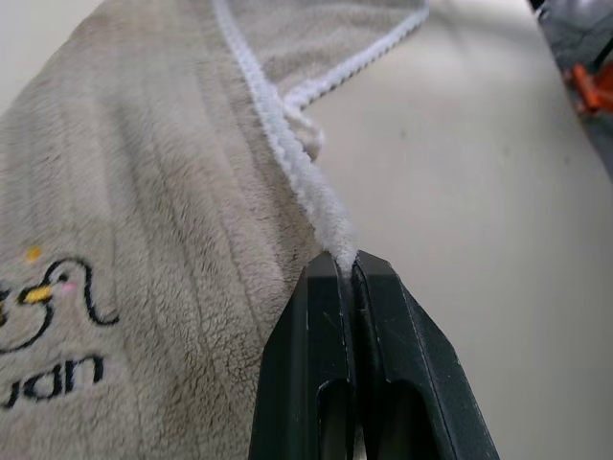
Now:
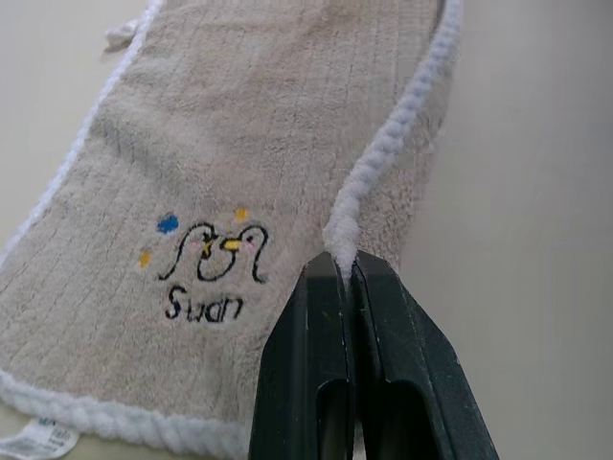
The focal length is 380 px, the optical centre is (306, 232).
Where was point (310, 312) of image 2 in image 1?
on the gripper
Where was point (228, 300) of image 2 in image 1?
moved
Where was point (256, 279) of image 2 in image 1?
moved
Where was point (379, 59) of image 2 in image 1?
hidden
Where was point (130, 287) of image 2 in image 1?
out of view
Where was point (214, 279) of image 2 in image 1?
moved
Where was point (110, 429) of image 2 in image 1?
out of view
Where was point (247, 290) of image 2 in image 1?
moved
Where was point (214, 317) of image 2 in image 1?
moved
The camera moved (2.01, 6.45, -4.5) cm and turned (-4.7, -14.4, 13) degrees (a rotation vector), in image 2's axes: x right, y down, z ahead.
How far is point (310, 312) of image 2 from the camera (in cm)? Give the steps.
Match in image 1: it moves with the camera, so can't triangulate
Depth by eye ~ 6.7 cm
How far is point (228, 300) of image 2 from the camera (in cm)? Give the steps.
Match in image 1: it moved, so can't triangulate
Depth by eye ~ 12.1 cm
